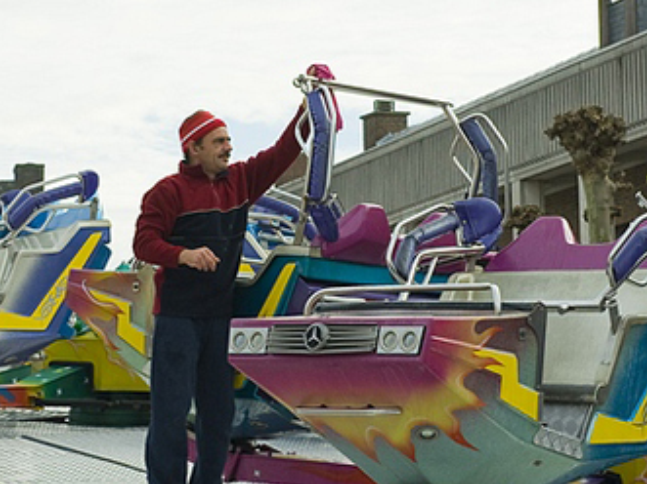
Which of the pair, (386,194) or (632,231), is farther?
(386,194)

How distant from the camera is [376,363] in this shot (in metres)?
4.34

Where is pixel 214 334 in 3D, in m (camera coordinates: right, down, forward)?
(-0.40, 0.34, 5.97)

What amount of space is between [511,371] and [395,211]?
1427 centimetres

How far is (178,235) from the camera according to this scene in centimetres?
590

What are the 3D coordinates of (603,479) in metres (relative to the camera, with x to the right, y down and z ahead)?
(0.89, 0.76, 5.31)

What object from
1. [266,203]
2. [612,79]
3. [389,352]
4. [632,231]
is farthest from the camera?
[612,79]

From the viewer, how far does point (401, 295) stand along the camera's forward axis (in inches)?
214

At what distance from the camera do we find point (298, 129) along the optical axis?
5.74 meters

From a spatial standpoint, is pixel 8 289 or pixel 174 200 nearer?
pixel 174 200

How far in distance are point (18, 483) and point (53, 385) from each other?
263cm

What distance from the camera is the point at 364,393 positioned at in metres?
4.42

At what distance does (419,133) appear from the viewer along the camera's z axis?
51.7 feet

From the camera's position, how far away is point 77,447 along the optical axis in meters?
8.46

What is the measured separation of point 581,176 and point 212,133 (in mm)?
14114

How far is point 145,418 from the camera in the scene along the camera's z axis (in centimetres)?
989

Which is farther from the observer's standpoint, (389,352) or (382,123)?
(382,123)

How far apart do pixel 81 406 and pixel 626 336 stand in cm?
554

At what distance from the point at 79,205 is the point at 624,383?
676cm

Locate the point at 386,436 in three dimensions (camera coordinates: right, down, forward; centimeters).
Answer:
(17, 53, 446)

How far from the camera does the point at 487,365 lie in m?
4.37

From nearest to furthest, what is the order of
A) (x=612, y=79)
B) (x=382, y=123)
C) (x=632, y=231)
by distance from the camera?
(x=632, y=231)
(x=382, y=123)
(x=612, y=79)

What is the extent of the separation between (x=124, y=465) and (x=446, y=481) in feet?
11.3
